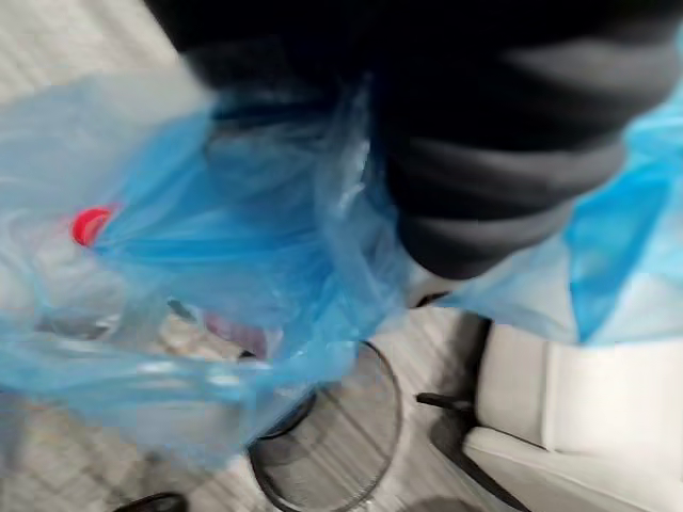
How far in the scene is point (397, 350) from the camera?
2.589 feet

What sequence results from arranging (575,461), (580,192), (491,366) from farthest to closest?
(491,366)
(575,461)
(580,192)

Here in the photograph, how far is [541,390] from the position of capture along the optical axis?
57.1 cm

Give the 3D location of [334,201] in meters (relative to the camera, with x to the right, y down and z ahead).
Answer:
(-0.004, -0.015, 0.075)

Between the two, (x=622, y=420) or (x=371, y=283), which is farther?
(x=622, y=420)

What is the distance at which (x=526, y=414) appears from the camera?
1.884 feet

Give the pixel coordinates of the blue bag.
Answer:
(181, 288)

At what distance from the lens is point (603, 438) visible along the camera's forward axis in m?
0.50

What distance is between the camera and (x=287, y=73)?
0.246 ft

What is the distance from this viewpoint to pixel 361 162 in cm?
6.8

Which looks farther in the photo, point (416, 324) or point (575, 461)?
point (416, 324)

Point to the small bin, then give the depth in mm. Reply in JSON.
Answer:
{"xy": [336, 453], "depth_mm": 642}

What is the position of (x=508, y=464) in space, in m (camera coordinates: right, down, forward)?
(0.282, 0.356, 0.572)

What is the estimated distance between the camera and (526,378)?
23.82 inches

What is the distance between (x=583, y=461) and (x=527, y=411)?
100 mm

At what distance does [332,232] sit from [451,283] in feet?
0.10

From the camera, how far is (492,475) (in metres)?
0.60

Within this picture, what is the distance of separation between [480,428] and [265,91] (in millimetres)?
757

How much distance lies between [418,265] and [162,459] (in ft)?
2.03
